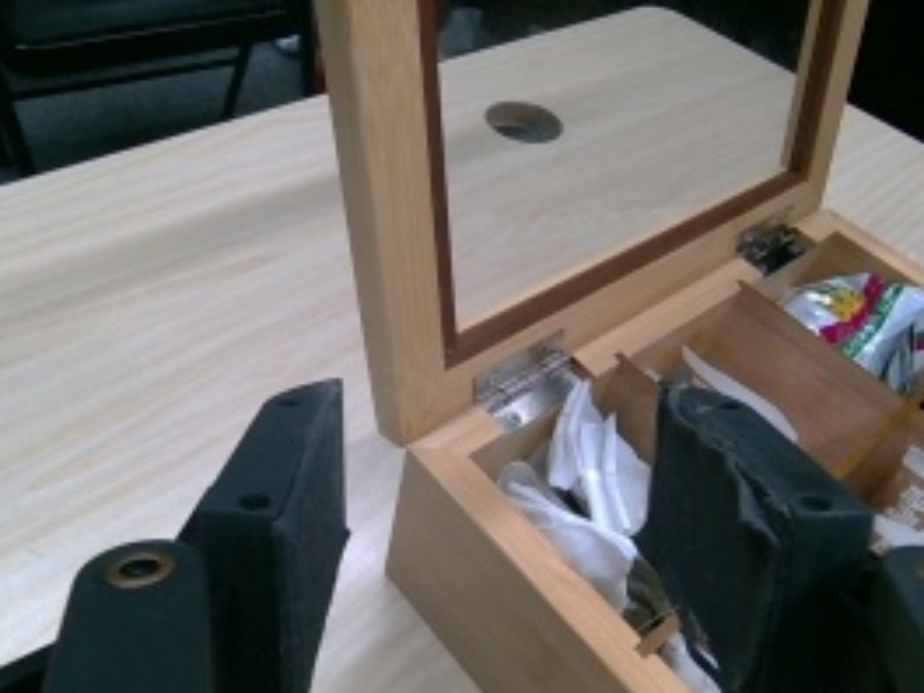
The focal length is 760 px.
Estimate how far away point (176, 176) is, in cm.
39.7
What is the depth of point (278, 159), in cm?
42.0
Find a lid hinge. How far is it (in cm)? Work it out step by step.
Position in the image: (523, 386)
Edge pixels: (515, 359), (541, 412)
Span in pixels = √((541 - 515)² + (412 - 359)²) = 59 px
Actual span ≈ 1.8 cm
Distance from the camera = focal length · actual span / span in pixels = 760 · 1.8 / 59 = 23.2 cm
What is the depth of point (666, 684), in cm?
17.7
